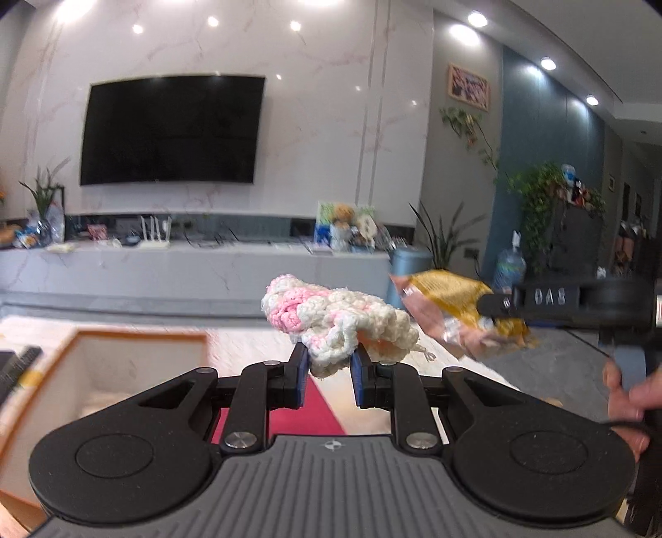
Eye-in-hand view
What's the distance from my viewpoint to the wall-mounted television near (170, 130)?
A. 0.8 m B. 1.5 m
Answer: B
So how far away from us is the red box near (321, 412) in this picture?
A. 1.5 m B. 0.5 m C. 0.9 m D. 0.3 m
Answer: D
please estimate depth for the open orange-rimmed box near (137, 337)
(in m)
Answer: 0.4 m
Q: distance between the red box near (321, 412) and the wall-mounted television near (170, 130)?
A. 1.1 m B. 1.8 m C. 0.4 m D. 0.6 m
Answer: B
Estimate depth: the point at (473, 217).
A. 0.6 m B. 1.1 m C. 0.3 m D. 2.3 m
Answer: D
Tell me the distance from the viewpoint to the point at (72, 213).
A. 0.2 m B. 0.8 m C. 1.5 m D. 0.4 m
Answer: C
What distance separates the open orange-rimmed box near (137, 337) from the point at (419, 190)?
A. 9.2 m B. 2.1 m C. 19.1 m D. 4.4 m
Answer: B
Distance to the point at (419, 190) exceeds distance to the point at (504, 367) by how much?
A. 0.5 m B. 0.2 m C. 0.3 m D. 0.8 m
Answer: D
